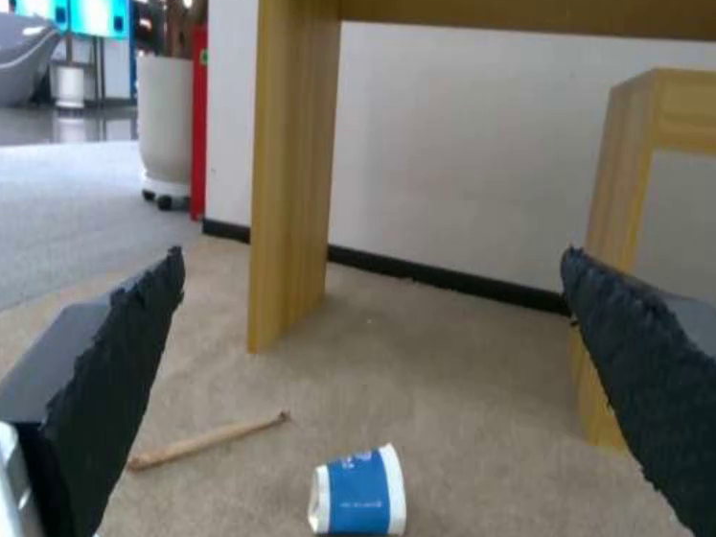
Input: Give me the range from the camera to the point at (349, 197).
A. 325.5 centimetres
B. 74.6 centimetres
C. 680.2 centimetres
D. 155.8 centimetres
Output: D
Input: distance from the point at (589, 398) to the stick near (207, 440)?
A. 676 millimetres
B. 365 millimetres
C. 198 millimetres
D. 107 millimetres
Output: A
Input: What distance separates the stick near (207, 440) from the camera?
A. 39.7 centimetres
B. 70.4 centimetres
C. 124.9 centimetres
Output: B
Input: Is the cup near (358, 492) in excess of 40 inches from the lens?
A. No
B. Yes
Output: A
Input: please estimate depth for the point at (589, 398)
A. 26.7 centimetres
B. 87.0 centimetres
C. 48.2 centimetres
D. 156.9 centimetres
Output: B
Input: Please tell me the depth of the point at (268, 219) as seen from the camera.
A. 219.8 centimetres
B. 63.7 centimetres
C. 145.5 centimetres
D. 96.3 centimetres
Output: D
